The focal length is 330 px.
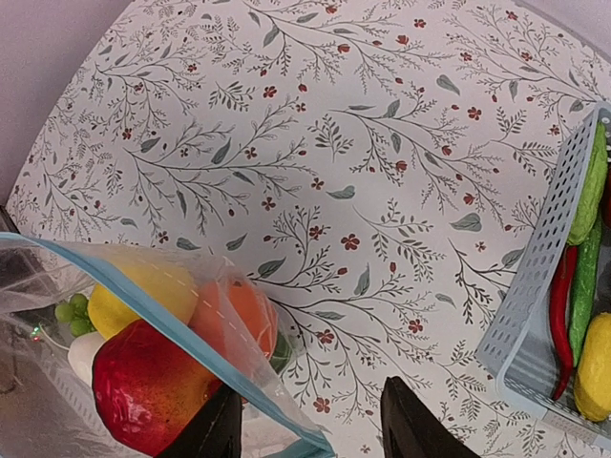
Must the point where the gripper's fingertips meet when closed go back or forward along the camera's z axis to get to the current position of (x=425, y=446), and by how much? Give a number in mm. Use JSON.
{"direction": "back", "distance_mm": 38}

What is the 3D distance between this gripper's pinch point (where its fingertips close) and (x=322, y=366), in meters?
0.23

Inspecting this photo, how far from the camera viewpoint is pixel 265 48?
37.0 cm

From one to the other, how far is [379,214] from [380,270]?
2.17 inches

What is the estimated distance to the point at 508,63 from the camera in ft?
1.03

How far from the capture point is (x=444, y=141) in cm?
31.5

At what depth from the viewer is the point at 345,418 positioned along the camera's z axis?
0.949ft

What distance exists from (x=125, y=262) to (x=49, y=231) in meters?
0.37

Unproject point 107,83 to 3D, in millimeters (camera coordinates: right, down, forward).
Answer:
(-317, -228, 416)

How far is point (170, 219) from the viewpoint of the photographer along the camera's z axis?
1.163 ft

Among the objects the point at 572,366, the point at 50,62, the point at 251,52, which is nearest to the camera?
the point at 572,366

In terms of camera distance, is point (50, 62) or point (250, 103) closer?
point (250, 103)

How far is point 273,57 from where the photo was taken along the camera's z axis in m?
0.36

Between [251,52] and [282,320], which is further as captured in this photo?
[251,52]

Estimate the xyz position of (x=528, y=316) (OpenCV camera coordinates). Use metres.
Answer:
(0.169, 0.068, 0.203)

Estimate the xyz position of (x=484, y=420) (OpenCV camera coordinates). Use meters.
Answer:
(0.185, 0.202, 0.263)

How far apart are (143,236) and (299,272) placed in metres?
0.20

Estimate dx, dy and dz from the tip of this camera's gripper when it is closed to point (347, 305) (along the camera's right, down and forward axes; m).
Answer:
(0.038, 0.024, 0.214)

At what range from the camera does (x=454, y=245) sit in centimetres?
29.8

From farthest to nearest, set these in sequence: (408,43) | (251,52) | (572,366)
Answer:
(251,52) > (408,43) > (572,366)

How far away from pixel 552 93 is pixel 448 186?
0.20m

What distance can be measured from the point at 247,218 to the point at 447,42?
1.055ft

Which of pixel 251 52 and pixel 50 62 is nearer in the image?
pixel 251 52

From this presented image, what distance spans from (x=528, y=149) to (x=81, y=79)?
2.217ft

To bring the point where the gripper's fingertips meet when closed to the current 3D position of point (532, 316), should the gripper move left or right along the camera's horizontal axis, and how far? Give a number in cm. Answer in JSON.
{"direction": "right", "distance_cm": 16.9}

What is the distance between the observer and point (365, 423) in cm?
28.5

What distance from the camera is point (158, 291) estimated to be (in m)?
0.17
